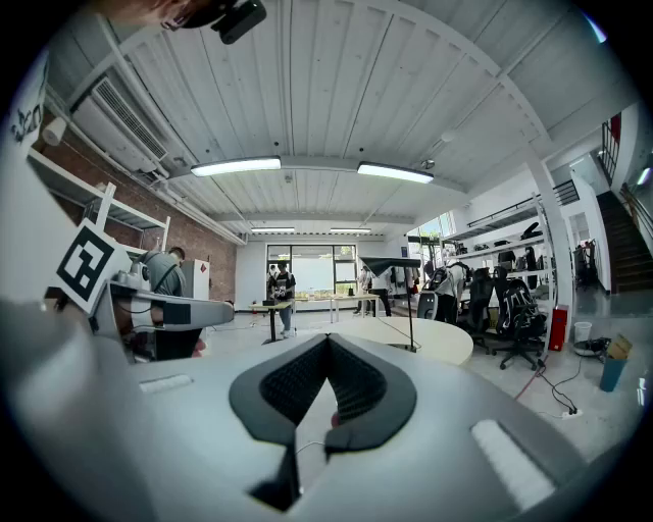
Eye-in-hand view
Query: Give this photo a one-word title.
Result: Workshop
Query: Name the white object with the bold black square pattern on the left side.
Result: It is a printed fiducial marker tag.
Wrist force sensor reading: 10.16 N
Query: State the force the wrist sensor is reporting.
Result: The wrist sensor reports a force of 10.16 N.
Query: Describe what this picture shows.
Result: A wide fisheye view from above a black gripper shows a bright workshop with a white metal ceiling, a brick wall, tables, office chairs, shelves and a few people.
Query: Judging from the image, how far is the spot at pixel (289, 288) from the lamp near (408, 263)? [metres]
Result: 2.30 meters
